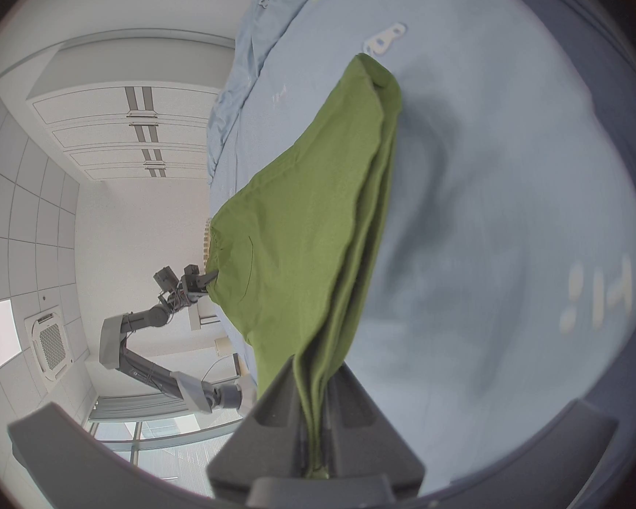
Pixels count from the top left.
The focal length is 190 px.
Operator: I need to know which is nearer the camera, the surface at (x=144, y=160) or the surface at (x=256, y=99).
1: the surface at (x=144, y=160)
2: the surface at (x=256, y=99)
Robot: 2
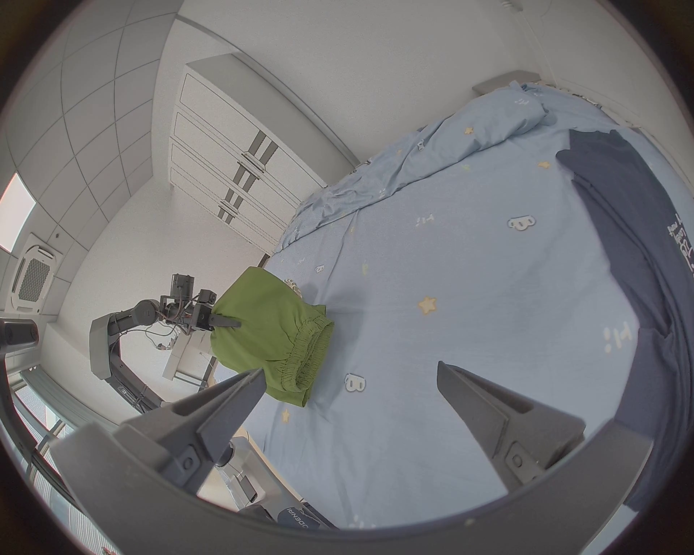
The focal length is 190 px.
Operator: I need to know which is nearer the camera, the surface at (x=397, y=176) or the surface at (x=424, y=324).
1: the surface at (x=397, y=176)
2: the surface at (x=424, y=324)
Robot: 2
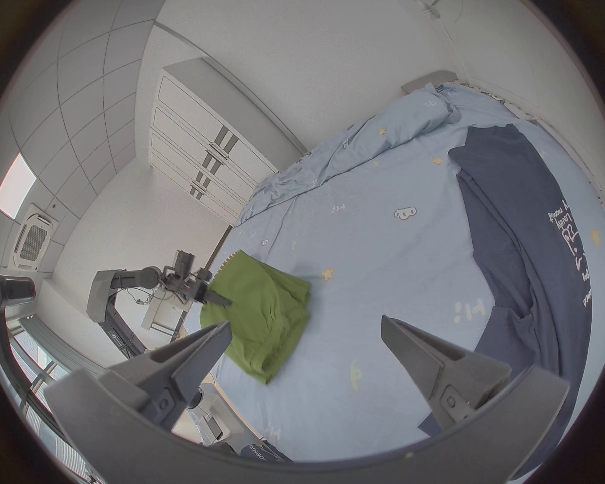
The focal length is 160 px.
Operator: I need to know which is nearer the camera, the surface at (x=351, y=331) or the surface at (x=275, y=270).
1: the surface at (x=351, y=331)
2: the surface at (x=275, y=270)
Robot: 1
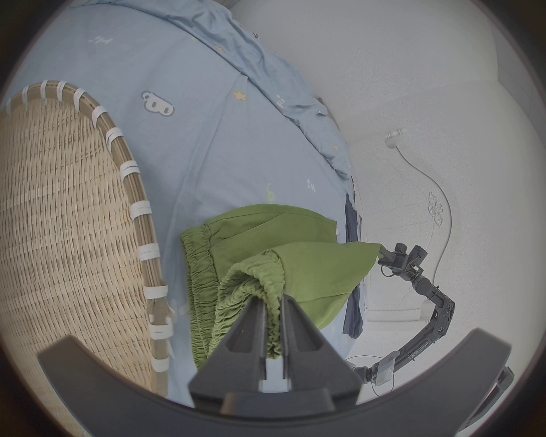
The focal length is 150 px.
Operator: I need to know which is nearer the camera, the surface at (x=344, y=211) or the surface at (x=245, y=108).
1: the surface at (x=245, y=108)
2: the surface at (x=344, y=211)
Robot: 1
